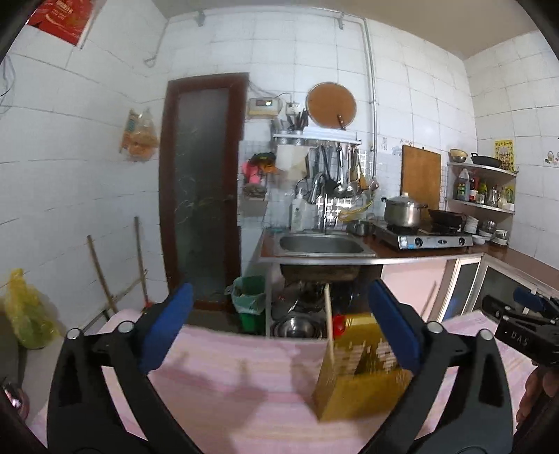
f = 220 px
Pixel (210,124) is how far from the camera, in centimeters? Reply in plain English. Along the camera's viewing axis, pixel (210,124) is 139.3 cm out.
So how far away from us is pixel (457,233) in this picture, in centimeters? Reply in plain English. The estimated depth of pixel (457,233) from the camera is 114.0 cm.
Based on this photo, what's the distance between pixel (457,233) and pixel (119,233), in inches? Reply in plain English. Between pixel (457,233) and pixel (119,233), the distance is 95.6 in.
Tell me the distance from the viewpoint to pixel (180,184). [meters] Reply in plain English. Pixel (180,184) lies at roughly 1.474 m from the camera.
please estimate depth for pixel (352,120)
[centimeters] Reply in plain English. Looking through the camera, pixel (352,120) is about 137.8 cm away.
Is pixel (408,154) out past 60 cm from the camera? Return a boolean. true
